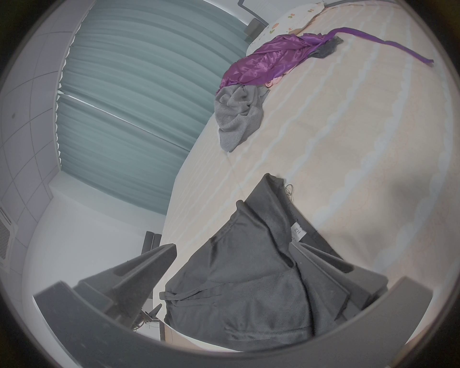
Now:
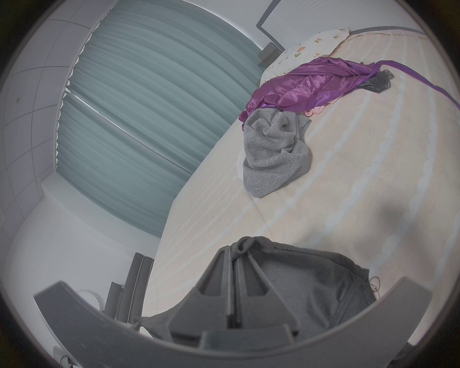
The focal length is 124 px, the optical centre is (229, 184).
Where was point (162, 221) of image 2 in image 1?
[168, 199]
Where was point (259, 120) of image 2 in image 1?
[223, 96]
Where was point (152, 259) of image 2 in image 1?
[160, 235]
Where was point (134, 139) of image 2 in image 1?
[133, 125]
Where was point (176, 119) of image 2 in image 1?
[170, 101]
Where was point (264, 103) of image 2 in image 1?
[229, 82]
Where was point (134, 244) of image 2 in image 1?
[144, 224]
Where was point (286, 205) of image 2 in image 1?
[243, 152]
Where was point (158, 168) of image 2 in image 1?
[158, 149]
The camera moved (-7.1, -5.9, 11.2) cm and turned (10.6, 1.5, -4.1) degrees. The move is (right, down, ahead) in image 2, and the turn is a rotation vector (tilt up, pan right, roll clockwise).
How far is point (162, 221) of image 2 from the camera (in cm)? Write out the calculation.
Match in image 1: (168, 199)
Lens distortion: too large to triangulate
Depth by eye ~ 196.8 cm
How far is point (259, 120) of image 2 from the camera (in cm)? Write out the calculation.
Match in image 1: (223, 96)
Lens distortion: too large to triangulate
Depth by eye ~ 23.7 cm
